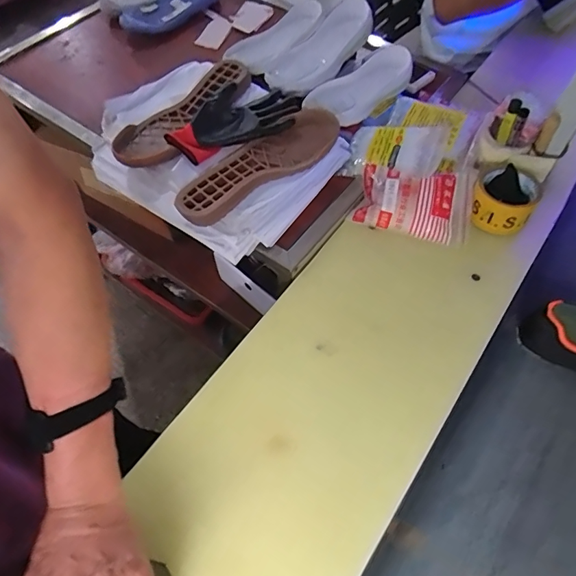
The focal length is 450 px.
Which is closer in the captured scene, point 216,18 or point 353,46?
point 353,46

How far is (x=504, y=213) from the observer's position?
0.668 meters

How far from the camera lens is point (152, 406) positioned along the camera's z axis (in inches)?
50.21

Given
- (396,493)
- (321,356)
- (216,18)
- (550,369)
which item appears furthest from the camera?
(216,18)

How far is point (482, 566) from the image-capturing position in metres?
0.513

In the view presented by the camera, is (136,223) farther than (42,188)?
Yes

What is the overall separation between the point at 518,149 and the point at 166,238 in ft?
2.382

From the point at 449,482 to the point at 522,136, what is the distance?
0.528 m

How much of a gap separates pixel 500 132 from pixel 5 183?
70.2 centimetres

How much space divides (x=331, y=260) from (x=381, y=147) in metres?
0.219

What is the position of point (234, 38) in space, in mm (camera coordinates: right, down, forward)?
(-115, -541, 976)

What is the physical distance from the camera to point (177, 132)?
698 mm

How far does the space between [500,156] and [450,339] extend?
0.338 meters

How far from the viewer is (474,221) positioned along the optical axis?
2.287ft

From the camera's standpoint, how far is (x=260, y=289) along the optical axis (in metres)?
0.860

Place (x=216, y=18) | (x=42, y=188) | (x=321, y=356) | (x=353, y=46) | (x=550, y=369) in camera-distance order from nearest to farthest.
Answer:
(x=42, y=188), (x=321, y=356), (x=550, y=369), (x=353, y=46), (x=216, y=18)

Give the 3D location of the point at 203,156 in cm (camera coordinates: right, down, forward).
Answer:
(-12.7, -19.8, 67.7)

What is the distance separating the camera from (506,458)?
0.558 metres

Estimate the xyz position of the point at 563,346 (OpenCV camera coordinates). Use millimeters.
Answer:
(381, 81, 625)

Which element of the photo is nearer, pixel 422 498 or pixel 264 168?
pixel 422 498

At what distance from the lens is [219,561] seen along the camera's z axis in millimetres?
482

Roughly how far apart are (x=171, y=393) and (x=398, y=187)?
2.989 ft

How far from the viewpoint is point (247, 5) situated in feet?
3.337
